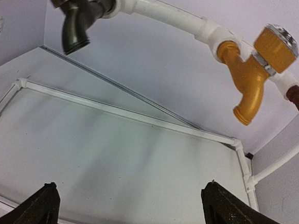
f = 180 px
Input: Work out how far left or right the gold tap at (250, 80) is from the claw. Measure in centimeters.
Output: Right: 10.2 cm.
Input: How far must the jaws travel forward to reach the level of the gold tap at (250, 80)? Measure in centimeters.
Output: About 6.3 cm.
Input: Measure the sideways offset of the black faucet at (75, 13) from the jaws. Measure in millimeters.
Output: Left: 41 mm.
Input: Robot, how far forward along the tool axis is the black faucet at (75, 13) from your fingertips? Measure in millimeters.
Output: About 65 mm.
